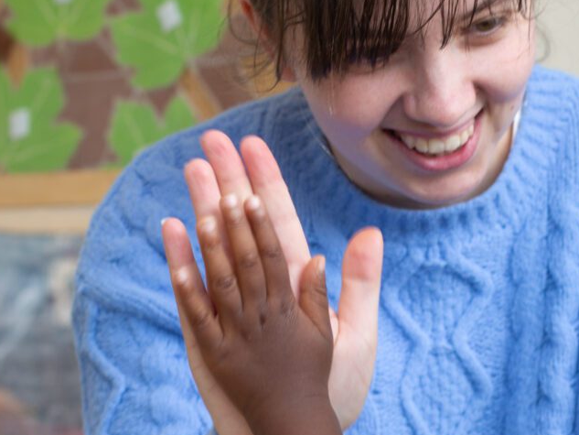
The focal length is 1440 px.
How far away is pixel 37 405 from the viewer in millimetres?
2258

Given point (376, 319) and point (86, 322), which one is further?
point (86, 322)

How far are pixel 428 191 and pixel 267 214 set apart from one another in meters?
0.26

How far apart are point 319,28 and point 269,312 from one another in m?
0.27

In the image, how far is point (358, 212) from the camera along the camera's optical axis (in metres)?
1.09

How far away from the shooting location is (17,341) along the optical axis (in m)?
2.26

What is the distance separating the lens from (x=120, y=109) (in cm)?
224

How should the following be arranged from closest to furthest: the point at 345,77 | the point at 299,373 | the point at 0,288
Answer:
1. the point at 299,373
2. the point at 345,77
3. the point at 0,288

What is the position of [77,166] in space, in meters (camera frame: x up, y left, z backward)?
(0.08, 0.33, -2.27)

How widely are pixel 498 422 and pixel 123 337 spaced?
0.93 ft

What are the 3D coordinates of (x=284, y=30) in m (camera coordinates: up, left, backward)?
(0.13, 0.00, -1.01)

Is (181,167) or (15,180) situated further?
(15,180)

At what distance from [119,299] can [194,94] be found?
1183 mm

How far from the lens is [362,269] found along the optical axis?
83 centimetres

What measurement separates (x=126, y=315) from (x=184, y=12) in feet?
4.01

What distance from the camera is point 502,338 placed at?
42.2 inches

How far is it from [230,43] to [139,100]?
0.76 ft

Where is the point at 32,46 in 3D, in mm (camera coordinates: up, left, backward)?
(269, 405, -2306)

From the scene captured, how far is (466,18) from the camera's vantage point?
0.95 m

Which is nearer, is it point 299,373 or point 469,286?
point 299,373

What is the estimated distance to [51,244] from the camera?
7.32 feet

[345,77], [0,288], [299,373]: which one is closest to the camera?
[299,373]

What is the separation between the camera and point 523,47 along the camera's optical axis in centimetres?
98
